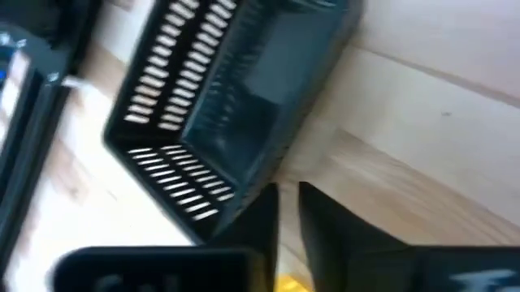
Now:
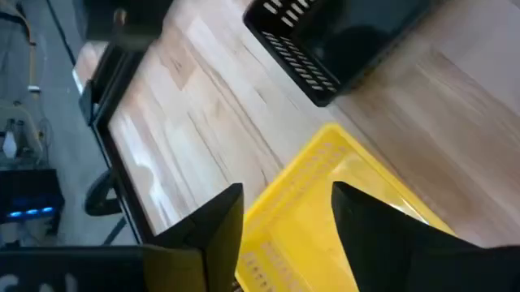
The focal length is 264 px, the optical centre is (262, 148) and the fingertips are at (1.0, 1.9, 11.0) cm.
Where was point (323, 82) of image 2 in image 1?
[219, 197]
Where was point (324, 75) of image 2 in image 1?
[224, 183]
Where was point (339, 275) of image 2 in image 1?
out of view
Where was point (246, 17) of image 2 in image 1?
[105, 140]
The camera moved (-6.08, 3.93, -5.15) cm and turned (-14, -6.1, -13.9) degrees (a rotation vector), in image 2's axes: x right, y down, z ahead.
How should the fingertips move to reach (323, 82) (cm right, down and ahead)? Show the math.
Match in image 1: (219, 197)
Lens distortion: small
With the camera's turn undone = (219, 197) rotated by (14, 6.1, 13.9) degrees = (245, 124)
Parallax in x = 245 - 323 = -78 px
Pixels from centre = 245 - 262 = -17 px
Depth = (focal length · move right - pixels from centre · move ahead) / parallax = (264 · (-6.08) - (-17) · (-5.15)) / (-78) = (-1605.12 - 87.55) / (-78) = -1692.67 / (-78) = 21.7 cm
Right of the camera = (x - centre x) · depth / focal length = (323 - 262) · 21.7 / 264 = 5.0 cm
Down from the camera = (y - centre y) · depth / focal length = (82 - 148) · 21.7 / 264 = -5.4 cm
Offset = (right, down, depth) - fingertips = (5.0, -5.4, 21.7) - (1.0, 1.9, 11.0) = (4.0, -7.3, 10.7) cm
Would closing now pinch that exact spot? no
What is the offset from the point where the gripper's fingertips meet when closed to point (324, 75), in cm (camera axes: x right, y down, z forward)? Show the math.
Match in image 1: (224, 183)
Lens distortion: small
With the camera's turn undone = (224, 183) rotated by (14, 6.1, 13.9) degrees = (253, 112)
Parallax in x = 253 - 324 = -71 px
Pixels from centre = 253 - 262 = -9 px
Depth = (focal length · move right - pixels from centre · move ahead) / parallax = (264 · (-6.08) - (-9) · (-5.15)) / (-71) = (-1605.12 - 46.35) / (-71) = -1651.47 / (-71) = 23.3 cm
Right of the camera = (x - centre x) · depth / focal length = (324 - 262) · 23.3 / 264 = 5.5 cm
Down from the camera = (y - centre y) · depth / focal length = (75 - 148) · 23.3 / 264 = -6.4 cm
Offset = (right, down, depth) - fingertips = (5.5, -6.4, 23.3) - (1.0, 1.9, 11.0) = (4.5, -8.3, 12.3) cm
Would closing now pinch that exact spot? no
